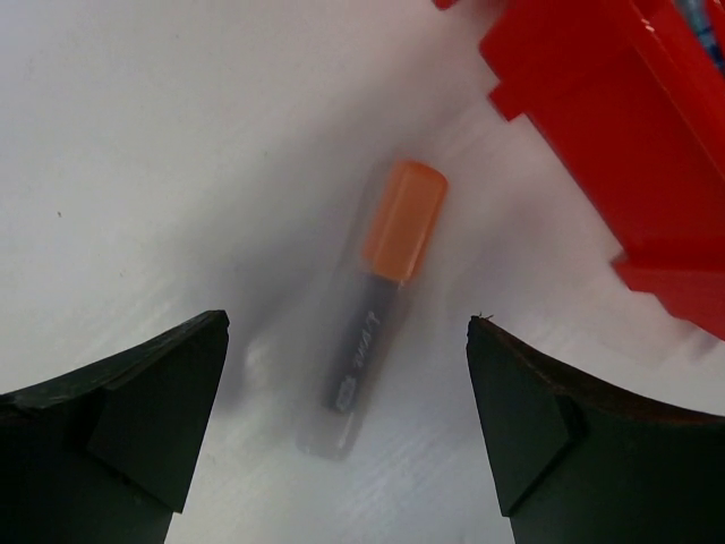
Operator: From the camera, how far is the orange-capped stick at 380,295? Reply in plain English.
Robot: It's roughly 167 millimeters from the lens.
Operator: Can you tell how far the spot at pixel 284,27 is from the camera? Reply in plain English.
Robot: 171 millimeters, roughly.
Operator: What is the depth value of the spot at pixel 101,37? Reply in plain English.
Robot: Approximately 163 millimeters.
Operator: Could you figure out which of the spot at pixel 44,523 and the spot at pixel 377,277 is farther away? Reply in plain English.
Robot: The spot at pixel 377,277 is the farther one.
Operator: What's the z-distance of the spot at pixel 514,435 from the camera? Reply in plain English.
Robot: I'd estimate 102 millimeters.
